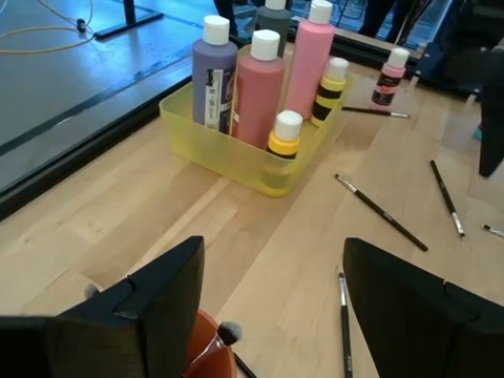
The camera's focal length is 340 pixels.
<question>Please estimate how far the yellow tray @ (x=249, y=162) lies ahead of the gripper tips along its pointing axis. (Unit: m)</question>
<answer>0.27</answer>
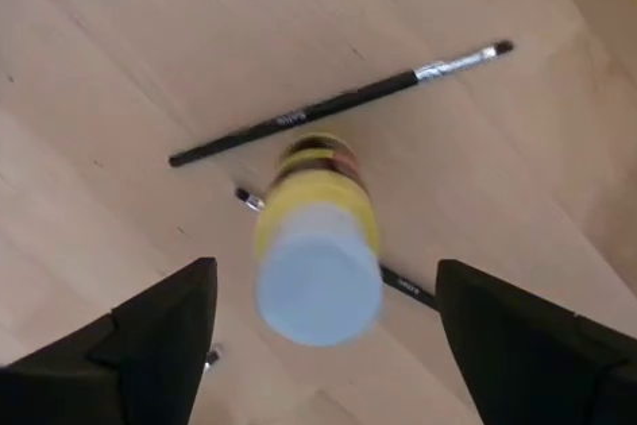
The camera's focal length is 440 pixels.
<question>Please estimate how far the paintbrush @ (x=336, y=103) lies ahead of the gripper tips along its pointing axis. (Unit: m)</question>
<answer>0.08</answer>
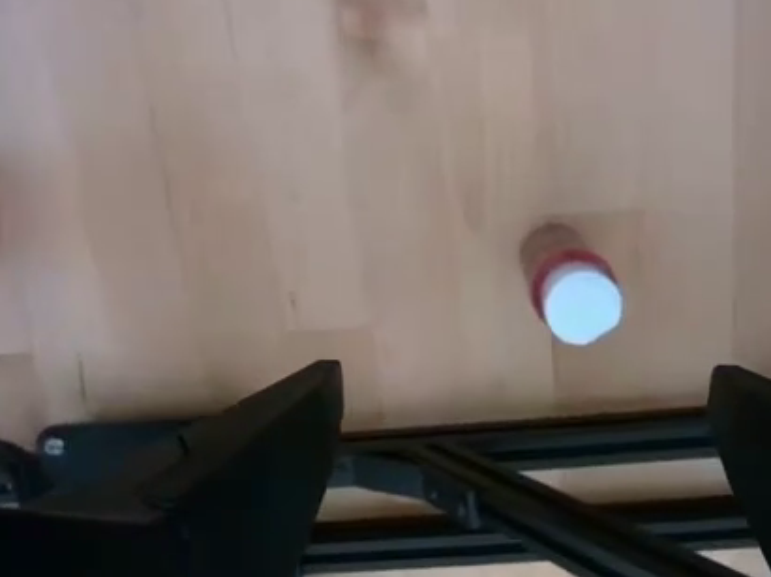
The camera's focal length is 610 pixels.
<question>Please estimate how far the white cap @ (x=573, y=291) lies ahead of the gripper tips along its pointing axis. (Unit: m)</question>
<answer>0.10</answer>
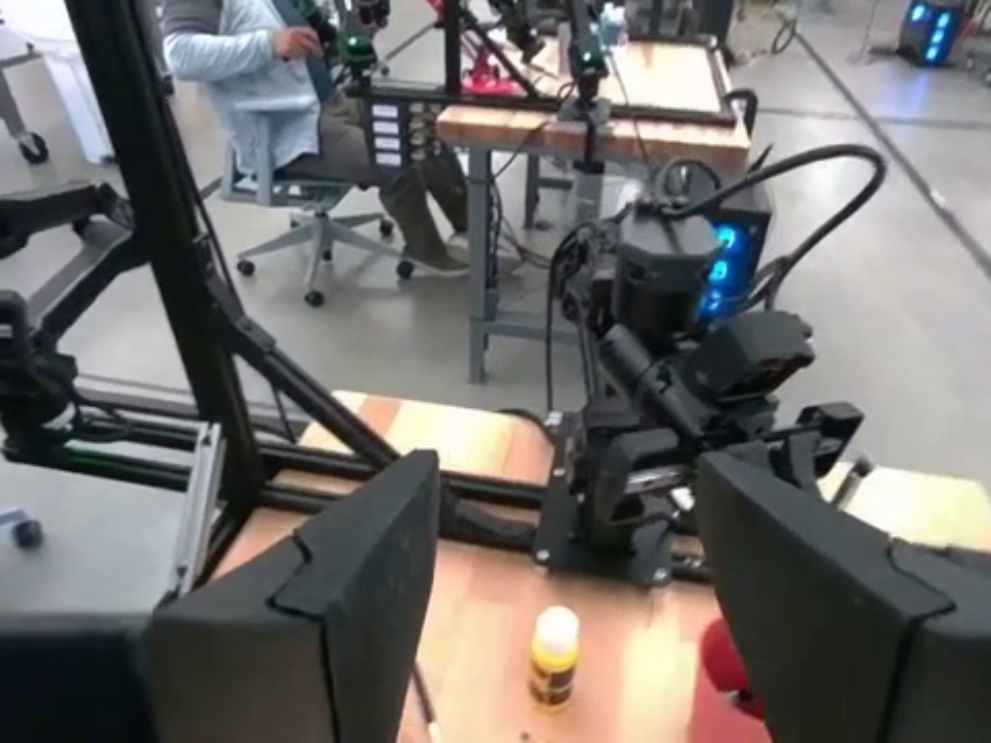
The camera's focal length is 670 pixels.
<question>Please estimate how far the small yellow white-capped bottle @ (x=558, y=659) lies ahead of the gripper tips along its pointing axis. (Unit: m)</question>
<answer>0.28</answer>
